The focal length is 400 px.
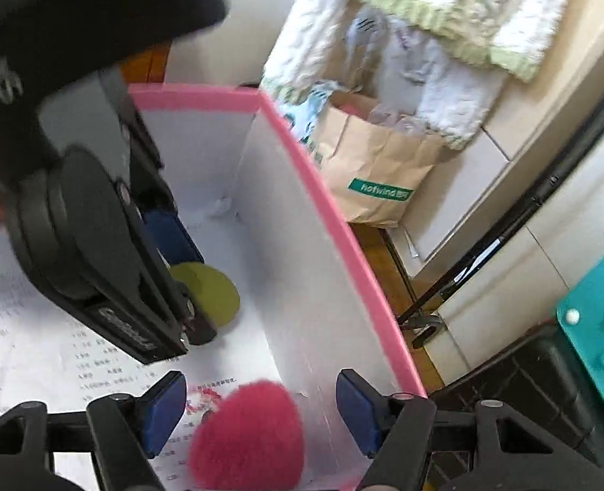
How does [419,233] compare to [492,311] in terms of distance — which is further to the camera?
[419,233]

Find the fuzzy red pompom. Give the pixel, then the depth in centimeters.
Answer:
(247, 436), 18.9 centimeters

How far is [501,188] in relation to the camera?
100.6cm

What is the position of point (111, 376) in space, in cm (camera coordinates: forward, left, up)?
(20.9, 11.1, -7.5)

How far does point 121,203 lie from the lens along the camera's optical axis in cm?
12.7

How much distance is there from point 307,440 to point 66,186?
0.181 metres

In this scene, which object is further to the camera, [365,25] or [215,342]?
[365,25]

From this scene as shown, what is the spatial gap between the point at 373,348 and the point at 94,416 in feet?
0.397

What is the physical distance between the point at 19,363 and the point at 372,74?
1369mm

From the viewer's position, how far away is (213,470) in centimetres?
17.8

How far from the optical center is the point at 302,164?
21.3cm

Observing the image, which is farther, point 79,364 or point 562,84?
point 562,84

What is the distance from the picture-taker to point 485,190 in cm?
103.0

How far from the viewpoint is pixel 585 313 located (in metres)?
0.568

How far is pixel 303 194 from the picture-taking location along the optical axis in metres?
0.207

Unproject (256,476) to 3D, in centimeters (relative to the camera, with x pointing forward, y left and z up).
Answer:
(17.7, 2.1, -11.4)

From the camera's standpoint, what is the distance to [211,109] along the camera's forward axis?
219 mm

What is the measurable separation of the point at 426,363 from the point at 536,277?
17.24 inches
